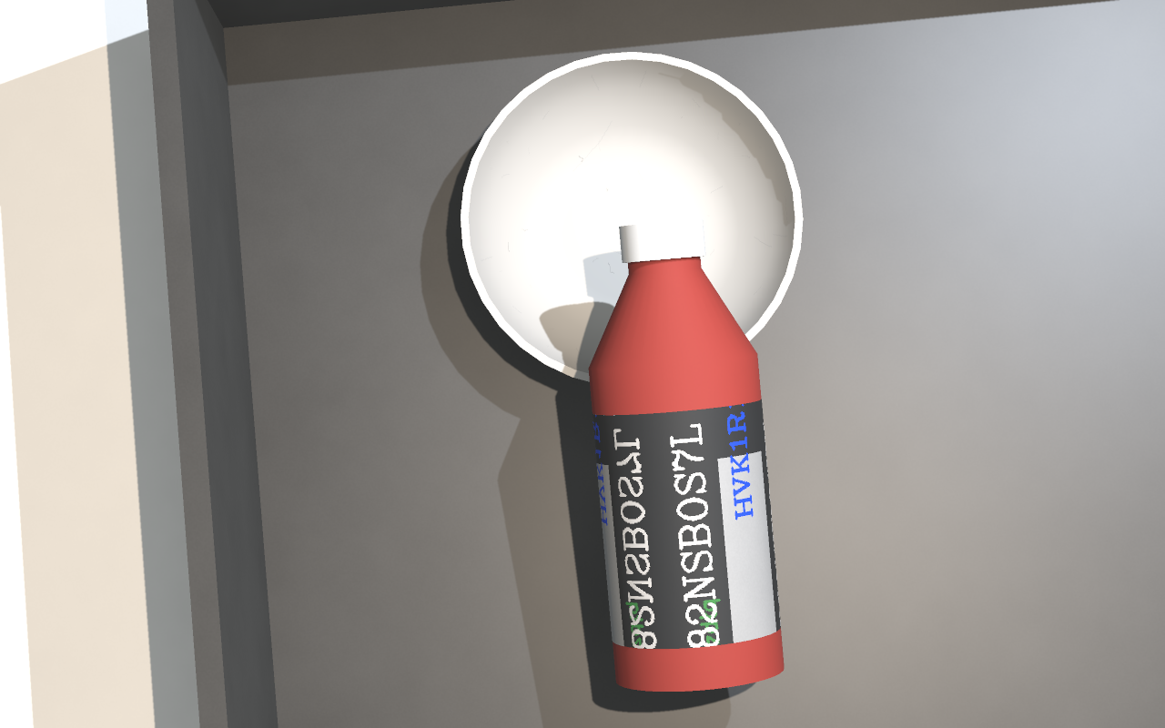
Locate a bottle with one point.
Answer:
[683,476]

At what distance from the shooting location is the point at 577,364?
824mm

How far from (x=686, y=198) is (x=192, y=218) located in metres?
0.206

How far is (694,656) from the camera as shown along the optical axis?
0.759 meters

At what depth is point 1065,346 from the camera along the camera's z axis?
0.852 meters

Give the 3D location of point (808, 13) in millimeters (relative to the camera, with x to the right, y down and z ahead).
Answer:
(90, -139, 870)

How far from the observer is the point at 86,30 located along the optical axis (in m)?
0.873

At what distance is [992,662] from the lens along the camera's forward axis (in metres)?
0.835

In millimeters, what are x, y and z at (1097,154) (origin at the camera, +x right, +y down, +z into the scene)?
(202, -82, 862)

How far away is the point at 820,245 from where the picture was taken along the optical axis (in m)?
0.857

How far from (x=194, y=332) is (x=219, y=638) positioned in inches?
4.02

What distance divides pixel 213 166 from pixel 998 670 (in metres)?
0.351

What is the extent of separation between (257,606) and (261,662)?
0.068 feet

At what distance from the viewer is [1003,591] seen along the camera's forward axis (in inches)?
33.02

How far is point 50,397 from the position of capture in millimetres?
852
